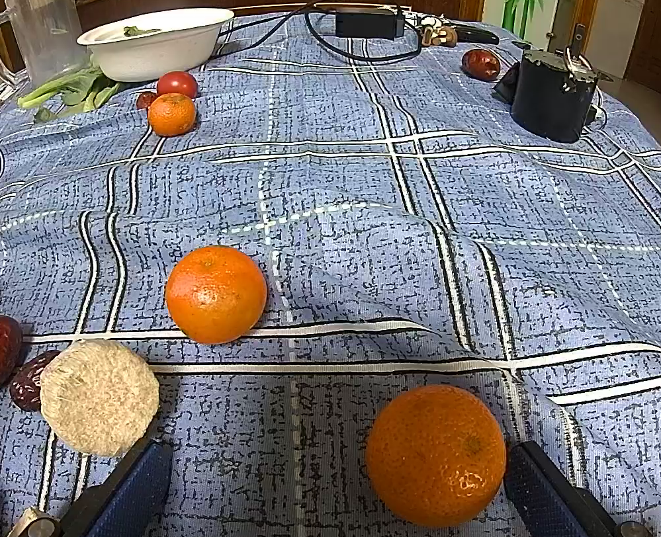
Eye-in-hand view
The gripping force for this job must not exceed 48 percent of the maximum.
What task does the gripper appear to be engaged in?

Picking up or sorting produce

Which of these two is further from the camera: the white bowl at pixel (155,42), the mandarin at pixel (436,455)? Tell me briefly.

I'd go with the white bowl.

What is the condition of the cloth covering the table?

Spread out and slightly wrinkled

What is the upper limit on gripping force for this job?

The gripping force is limited to 48 percent of the maximum.

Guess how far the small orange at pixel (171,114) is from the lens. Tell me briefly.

It's about 9.2 inches away.

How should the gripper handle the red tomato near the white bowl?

It should be grasped gently so that its skin is not bruised or split.

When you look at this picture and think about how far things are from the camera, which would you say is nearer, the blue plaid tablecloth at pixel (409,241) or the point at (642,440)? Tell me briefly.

The point at (642,440) is closer.

